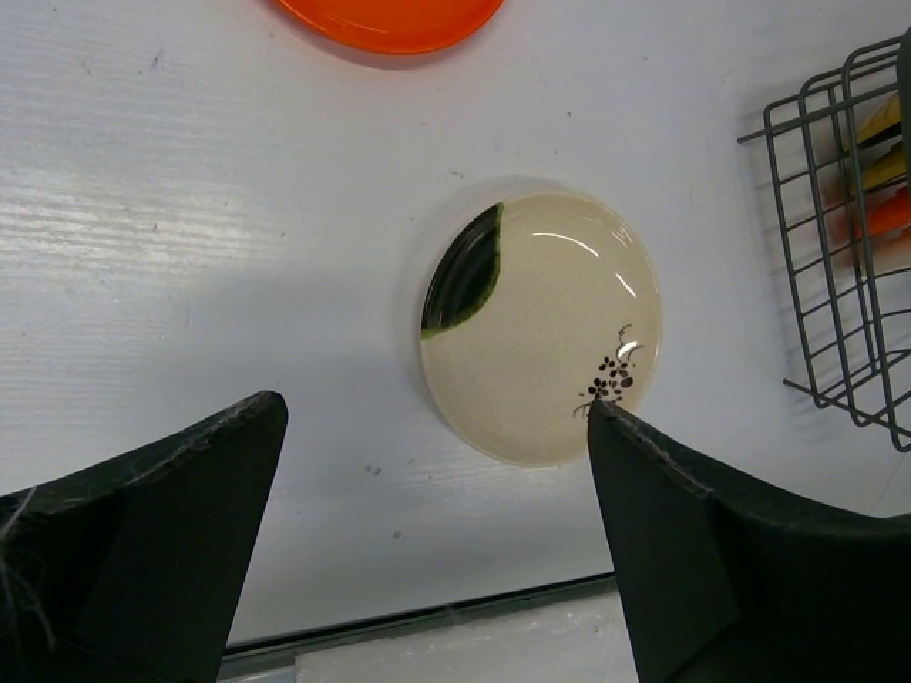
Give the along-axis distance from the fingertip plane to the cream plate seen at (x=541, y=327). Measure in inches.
About 4.9 in.
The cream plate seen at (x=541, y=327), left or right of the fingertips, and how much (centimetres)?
Roughly 5.3 cm right.
